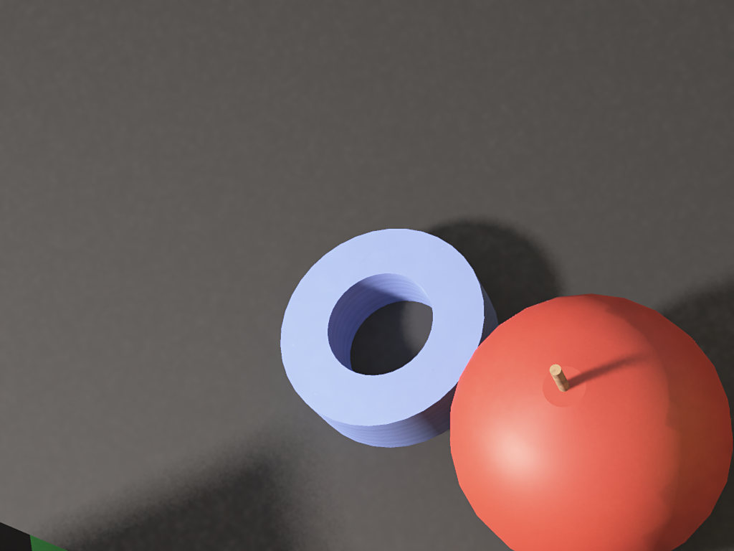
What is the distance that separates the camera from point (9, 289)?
1.325 feet

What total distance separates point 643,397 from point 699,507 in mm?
30

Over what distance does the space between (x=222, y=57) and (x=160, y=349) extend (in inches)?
4.62

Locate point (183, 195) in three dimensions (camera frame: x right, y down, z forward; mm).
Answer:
(-64, -28, 396)

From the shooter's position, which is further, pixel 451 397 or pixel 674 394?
pixel 451 397

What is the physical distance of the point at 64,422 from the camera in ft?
1.213

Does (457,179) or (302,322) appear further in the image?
(457,179)

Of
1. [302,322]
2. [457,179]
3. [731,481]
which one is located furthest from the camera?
[457,179]

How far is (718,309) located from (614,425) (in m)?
0.083

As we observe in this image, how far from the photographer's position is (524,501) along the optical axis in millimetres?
252

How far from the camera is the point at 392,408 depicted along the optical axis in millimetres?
311

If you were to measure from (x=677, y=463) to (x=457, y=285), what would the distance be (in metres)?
0.094

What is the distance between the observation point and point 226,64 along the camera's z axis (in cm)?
41.7

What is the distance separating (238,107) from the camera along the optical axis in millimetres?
406

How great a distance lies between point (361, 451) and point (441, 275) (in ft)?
0.185

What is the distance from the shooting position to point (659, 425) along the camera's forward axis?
24.5cm

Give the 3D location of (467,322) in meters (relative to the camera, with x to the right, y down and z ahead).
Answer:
(0.028, 0.013, 0.315)

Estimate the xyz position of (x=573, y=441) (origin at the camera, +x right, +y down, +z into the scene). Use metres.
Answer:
(0.045, 0.036, 0.246)

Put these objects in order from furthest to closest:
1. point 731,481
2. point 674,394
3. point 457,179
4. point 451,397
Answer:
point 457,179 > point 451,397 > point 731,481 > point 674,394

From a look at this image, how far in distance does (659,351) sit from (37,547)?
18.4 centimetres

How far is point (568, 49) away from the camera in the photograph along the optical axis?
368 mm

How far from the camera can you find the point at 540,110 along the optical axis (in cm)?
36.1

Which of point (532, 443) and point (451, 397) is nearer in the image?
point (532, 443)
